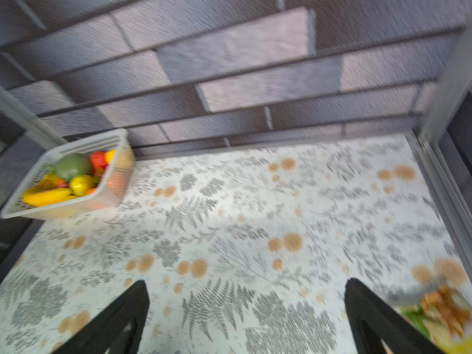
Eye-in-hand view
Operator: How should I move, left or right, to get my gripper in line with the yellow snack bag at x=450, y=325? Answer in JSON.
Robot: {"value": "right"}
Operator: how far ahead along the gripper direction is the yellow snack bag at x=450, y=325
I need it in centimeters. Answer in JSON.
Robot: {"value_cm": 9.8}
